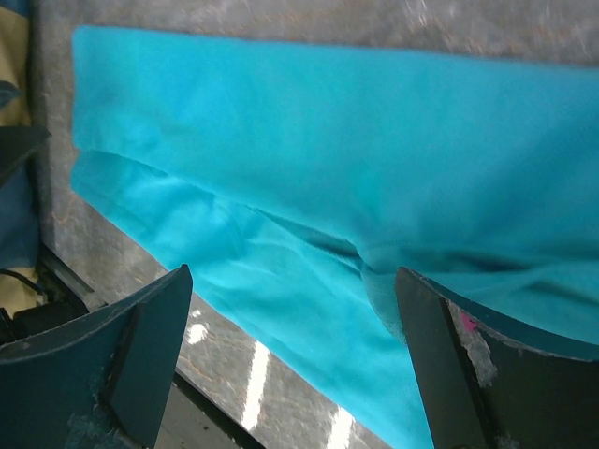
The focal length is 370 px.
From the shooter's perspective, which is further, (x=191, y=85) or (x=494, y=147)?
(x=191, y=85)

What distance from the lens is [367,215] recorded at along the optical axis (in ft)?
0.648

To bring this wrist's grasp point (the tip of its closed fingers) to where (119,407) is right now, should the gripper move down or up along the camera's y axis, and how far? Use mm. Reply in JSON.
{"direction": "down", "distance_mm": 24}

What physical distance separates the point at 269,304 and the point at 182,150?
0.464 ft

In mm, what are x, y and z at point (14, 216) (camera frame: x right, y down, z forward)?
(-407, -13, 520)

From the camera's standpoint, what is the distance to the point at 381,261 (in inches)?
7.29

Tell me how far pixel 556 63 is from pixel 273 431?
0.306m

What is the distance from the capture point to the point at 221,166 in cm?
27.1

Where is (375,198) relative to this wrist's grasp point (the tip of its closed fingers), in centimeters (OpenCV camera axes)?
(4.4, -3.5, 4.8)

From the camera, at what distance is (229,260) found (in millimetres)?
281

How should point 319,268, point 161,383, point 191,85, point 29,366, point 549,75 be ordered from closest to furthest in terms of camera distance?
point 29,366, point 161,383, point 549,75, point 319,268, point 191,85

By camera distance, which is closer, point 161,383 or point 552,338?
point 552,338

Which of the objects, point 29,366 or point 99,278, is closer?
point 29,366

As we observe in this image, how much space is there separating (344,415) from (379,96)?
0.208 metres

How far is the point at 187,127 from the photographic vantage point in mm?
292

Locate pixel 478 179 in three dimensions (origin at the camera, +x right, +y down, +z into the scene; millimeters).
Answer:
(83, -21, 168)

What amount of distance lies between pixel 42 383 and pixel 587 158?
0.188 meters

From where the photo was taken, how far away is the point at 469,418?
8.9cm

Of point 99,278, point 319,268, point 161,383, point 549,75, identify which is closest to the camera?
point 161,383

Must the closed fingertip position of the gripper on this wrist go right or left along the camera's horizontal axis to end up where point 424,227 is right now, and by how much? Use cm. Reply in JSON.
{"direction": "right", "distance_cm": 6.4}

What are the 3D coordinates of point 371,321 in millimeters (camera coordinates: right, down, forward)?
(44, 57, 217)

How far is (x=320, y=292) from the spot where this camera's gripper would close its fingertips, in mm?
99

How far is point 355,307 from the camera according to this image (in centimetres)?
22.6

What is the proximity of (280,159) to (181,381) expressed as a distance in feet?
0.872

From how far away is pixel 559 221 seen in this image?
0.491ft

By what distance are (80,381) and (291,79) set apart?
0.204 m

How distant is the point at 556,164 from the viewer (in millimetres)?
150
